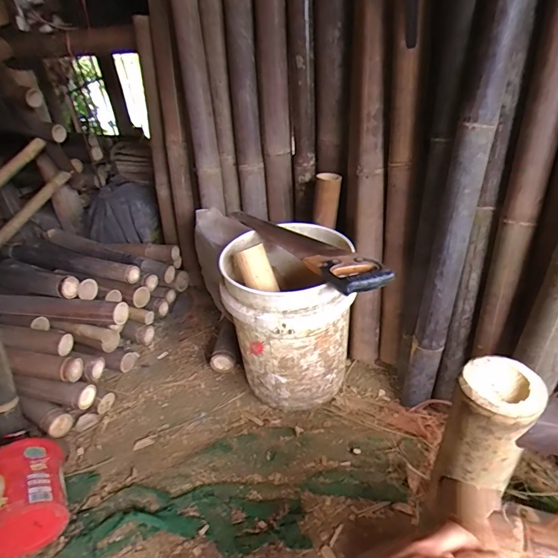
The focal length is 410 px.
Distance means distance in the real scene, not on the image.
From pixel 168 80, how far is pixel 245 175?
1.273 ft

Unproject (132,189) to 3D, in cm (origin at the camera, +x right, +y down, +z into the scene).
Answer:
(-52.8, -32.3, 147.5)

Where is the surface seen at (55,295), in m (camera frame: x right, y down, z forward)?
(-0.582, 0.044, 1.064)

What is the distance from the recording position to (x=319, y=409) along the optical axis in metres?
1.00

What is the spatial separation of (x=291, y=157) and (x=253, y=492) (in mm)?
872

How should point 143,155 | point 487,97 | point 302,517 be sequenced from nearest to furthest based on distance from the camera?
point 487,97 → point 302,517 → point 143,155

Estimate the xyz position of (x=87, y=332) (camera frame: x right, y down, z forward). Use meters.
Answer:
(-0.506, 0.140, 1.077)

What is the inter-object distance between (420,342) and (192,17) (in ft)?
3.44

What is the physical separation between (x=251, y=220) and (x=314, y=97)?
1.213 feet

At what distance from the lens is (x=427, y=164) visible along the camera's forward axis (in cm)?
85.0

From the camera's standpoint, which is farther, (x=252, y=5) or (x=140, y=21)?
(x=140, y=21)

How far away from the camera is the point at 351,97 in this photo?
1009mm

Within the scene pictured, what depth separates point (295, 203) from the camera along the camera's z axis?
47.69 inches

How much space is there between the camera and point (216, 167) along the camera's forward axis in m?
1.23

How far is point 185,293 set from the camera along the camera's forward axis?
4.612 feet

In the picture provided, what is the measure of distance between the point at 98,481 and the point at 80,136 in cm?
145.2

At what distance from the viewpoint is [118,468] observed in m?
0.91

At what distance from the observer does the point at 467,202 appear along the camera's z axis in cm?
77.6

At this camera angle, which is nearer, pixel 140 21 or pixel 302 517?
pixel 302 517

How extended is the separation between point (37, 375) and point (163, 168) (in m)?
0.73

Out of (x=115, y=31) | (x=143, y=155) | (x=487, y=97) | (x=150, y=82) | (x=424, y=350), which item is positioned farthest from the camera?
(x=143, y=155)

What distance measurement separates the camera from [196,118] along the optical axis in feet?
3.92

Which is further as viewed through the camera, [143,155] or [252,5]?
[143,155]
